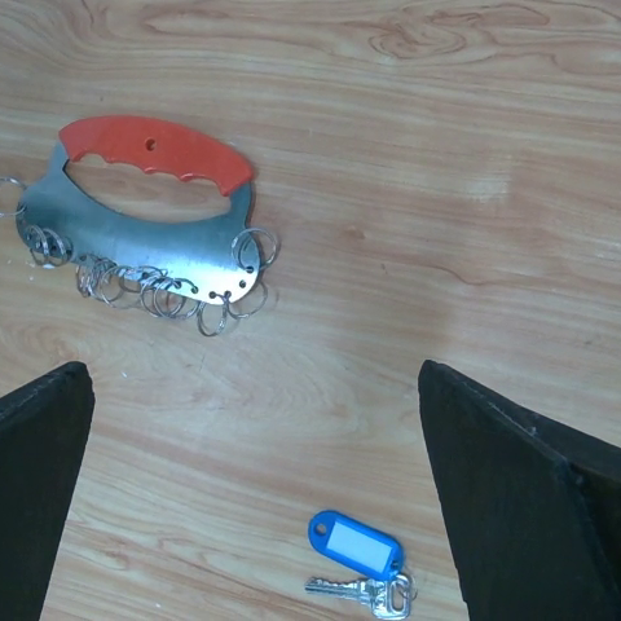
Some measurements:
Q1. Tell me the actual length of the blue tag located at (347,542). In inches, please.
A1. 1.9 inches

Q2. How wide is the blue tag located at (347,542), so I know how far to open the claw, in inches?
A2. 0.9 inches

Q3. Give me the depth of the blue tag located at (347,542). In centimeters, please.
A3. 27.8 centimeters

